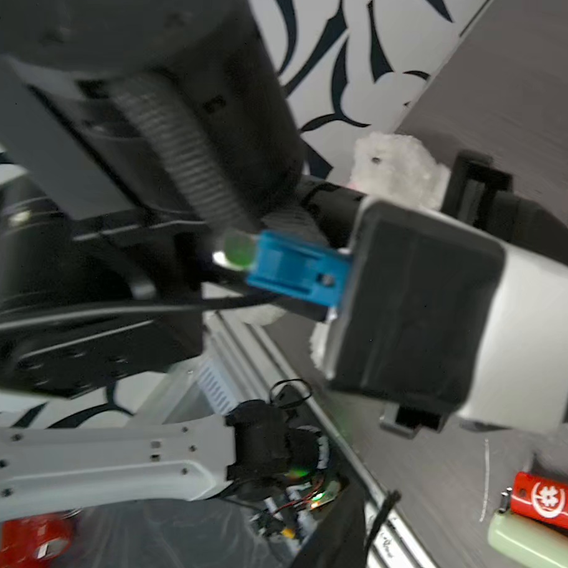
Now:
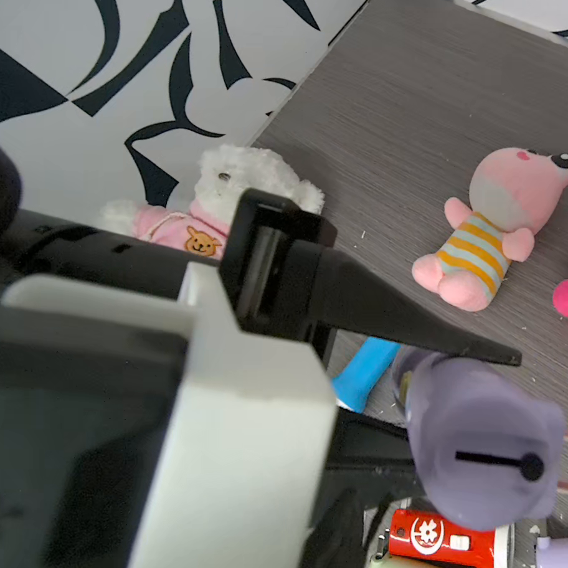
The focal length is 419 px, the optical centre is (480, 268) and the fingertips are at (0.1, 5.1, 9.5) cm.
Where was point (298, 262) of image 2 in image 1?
[500, 208]
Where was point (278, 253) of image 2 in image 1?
[482, 202]
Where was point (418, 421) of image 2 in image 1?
out of view
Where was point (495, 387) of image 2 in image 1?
out of view
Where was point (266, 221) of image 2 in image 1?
[474, 175]
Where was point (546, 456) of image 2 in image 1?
out of view
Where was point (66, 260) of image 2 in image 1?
[326, 206]
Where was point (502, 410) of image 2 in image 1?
out of view
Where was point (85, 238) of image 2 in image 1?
[335, 190]
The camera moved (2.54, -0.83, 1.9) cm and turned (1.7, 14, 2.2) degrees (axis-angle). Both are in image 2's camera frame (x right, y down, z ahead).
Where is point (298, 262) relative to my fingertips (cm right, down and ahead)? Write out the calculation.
Match in image 1: (500, 208)
Lens distortion: small
With the camera's turn undone = (500, 208) rotated by (-1.7, -14, -2.2) degrees = (395, 221)
Shift in x = 395 - 298 = 97 px
Pixels from centre = 395 - 480 = -85 px
Depth = (focal length × move right - pixels from centre × move ahead) / shift = (419 × 2.54 - (-85) × 1.9) / 97 = (1064.26 - (-161.5)) / 97 = 1225.76 / 97 = 12.6 cm
Right of the camera = (x - centre x) × depth / focal length = (298 - 480) × 12.6 / 419 = -5.5 cm
Down from the camera = (y - centre y) × depth / focal length = (262 - 268) × 12.6 / 419 = -0.2 cm
Offset = (right, down, depth) - fingertips = (-5.5, -0.2, 12.6) - (0.1, 5.1, 9.5) = (-5.6, -5.3, 3.1) cm
Between the fingers? no
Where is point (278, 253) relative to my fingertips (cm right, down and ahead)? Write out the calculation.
Match in image 1: (482, 202)
Lens distortion: small
With the camera's turn undone = (482, 202) rotated by (-1.7, -14, -2.2) degrees = (375, 215)
Shift in x = 375 - 278 = 97 px
Pixels from centre = 375 - 480 = -105 px
Depth = (focal length × move right - pixels from centre × move ahead) / shift = (419 × 2.54 - (-105) × 1.9) / 97 = (1064.26 - (-199.5)) / 97 = 1263.76 / 97 = 13.0 cm
Right of the camera = (x - centre x) × depth / focal length = (278 - 480) × 13.0 / 419 = -6.3 cm
Down from the camera = (y - centre y) × depth / focal length = (253 - 268) × 13.0 / 419 = -0.5 cm
Offset = (right, down, depth) - fingertips = (-6.3, -0.5, 13.0) - (0.1, 5.1, 9.5) = (-6.4, -5.6, 3.5) cm
Between the fingers? no
